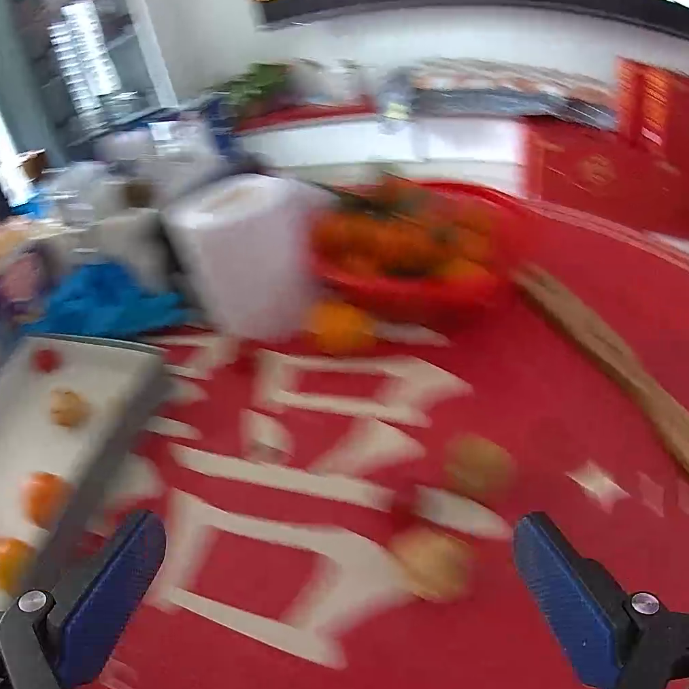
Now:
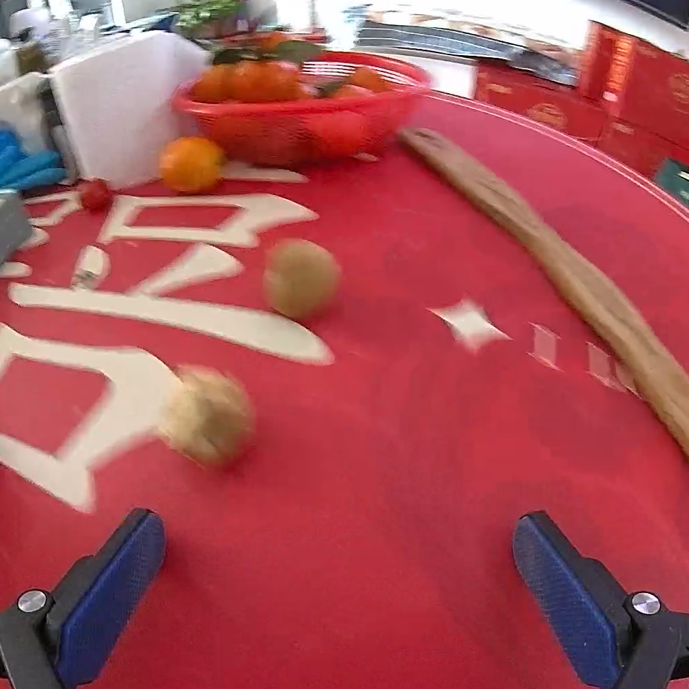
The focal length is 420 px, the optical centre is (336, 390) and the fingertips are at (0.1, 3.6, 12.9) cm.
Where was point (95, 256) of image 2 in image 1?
[264, 425]
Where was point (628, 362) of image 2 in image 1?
out of view
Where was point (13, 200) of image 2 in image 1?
[159, 358]
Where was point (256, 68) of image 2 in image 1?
[390, 232]
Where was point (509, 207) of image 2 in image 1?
[618, 360]
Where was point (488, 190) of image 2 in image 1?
[599, 340]
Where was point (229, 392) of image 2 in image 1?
[447, 571]
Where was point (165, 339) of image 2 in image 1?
[372, 521]
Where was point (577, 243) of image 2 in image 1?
[670, 385]
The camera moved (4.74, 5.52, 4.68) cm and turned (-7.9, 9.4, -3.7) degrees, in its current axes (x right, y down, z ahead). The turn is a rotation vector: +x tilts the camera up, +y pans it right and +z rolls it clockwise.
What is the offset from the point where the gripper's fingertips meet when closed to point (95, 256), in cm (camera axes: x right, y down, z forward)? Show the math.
In image 1: (264, 425)
Lens distortion: too large to triangulate
Depth ≈ 18.9 cm
Right of the camera ≈ -12.8 cm
Down from the camera ≈ -7.1 cm
From the fingertips = (right, down, depth) − fingertips = (-12.8, -7.1, 18.9) − (0.1, 3.6, 12.9) = (-12.9, -10.7, 6.0) cm
If I closed now, would that point be between the fingertips? no
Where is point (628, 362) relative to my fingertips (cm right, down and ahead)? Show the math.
In image 1: out of view, so can't triangulate
Depth ≈ 14.2 cm
Right of the camera ≈ 12.0 cm
Down from the camera ≈ -1.2 cm
From the fingertips = (right, down, depth) − fingertips = (12.0, -1.2, 14.2) − (0.1, 3.6, 12.9) = (11.9, -4.8, 1.3) cm
If I closed now, would that point be between the fingertips? no
